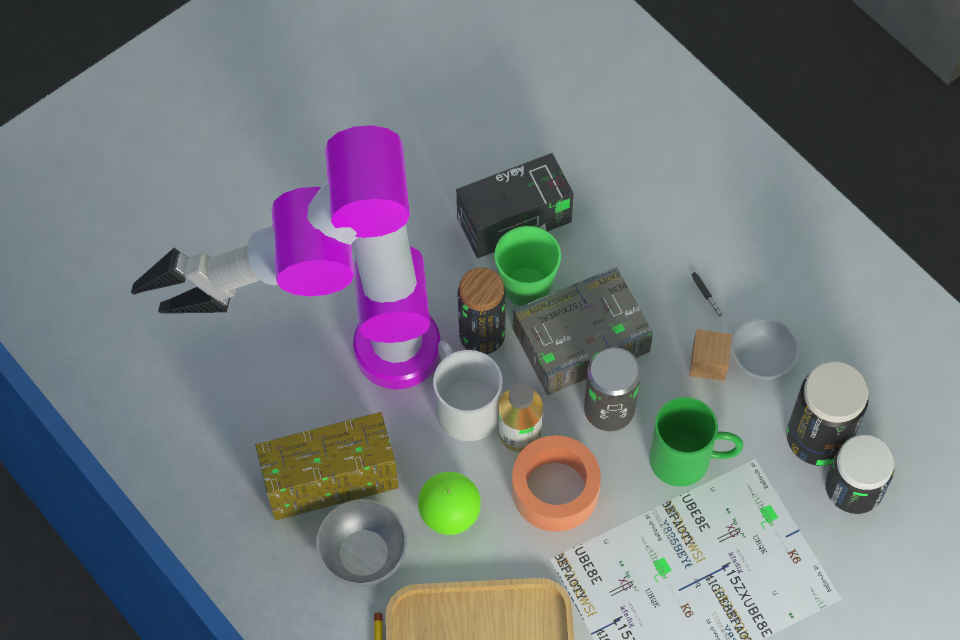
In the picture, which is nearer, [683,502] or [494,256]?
[683,502]

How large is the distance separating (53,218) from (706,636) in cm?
104.2

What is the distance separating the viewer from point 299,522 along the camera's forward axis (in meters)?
2.44

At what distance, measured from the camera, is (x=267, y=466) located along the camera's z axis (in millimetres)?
2375

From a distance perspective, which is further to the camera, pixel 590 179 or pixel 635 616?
pixel 590 179

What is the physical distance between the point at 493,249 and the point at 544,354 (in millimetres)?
198

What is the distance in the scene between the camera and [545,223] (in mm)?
2601

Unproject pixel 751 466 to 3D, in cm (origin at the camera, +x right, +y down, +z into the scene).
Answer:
(34.6, 18.7, 247.2)

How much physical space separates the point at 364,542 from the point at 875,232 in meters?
0.81

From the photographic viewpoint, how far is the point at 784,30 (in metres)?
3.58

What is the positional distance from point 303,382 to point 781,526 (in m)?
0.64

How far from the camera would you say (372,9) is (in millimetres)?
2789

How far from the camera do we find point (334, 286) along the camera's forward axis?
7.174 ft

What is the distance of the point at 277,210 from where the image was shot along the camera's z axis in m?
2.18

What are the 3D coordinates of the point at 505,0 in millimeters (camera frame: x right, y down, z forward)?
(37, -461, 2794)

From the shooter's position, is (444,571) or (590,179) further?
(590,179)

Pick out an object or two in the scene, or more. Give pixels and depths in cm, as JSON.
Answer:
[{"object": "mug", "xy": [687, 442], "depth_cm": 248.3}, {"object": "jar", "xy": [860, 474], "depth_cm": 236.5}]

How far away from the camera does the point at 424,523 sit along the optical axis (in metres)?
2.44
